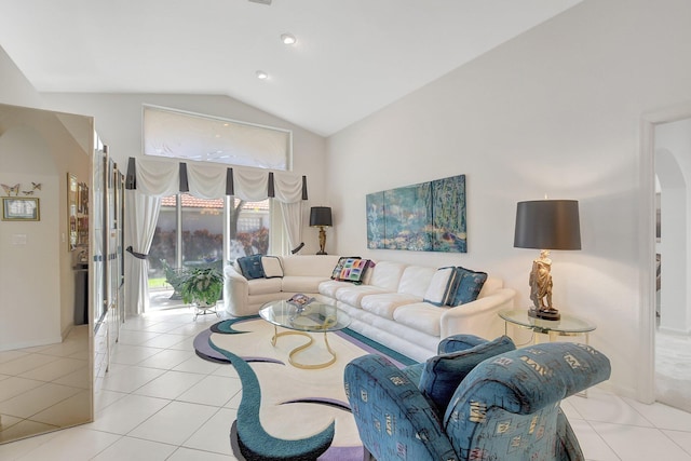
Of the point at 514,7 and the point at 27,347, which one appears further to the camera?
the point at 514,7

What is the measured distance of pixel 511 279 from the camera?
120 inches

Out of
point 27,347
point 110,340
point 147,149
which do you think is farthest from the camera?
point 147,149

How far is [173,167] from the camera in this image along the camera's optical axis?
188 inches

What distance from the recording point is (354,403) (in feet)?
4.47

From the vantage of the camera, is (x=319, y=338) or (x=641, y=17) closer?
(x=641, y=17)

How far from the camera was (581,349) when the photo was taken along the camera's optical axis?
1.08 m

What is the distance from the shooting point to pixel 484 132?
3.28m

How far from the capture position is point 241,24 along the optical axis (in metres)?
3.24

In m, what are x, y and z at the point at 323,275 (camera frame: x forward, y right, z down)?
(5.18, -0.37, 0.76)

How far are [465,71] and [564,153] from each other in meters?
1.47

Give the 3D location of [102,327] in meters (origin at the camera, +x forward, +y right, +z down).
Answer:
(2.51, -1.98, 0.79)

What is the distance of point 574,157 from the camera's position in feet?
8.45

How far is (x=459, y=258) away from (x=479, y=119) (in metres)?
1.54

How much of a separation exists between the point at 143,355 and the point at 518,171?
414 cm

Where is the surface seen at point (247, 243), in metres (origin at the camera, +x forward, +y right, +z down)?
(5.54, -1.75, 0.23)

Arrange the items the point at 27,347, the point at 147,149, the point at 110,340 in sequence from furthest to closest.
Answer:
the point at 147,149 → the point at 110,340 → the point at 27,347

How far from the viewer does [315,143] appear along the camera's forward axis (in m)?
6.08

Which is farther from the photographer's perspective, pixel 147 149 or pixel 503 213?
pixel 147 149

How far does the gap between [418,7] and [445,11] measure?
24cm

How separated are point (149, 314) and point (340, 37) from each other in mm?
4571

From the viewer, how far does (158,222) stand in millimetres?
4867

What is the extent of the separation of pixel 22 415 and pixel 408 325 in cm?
280
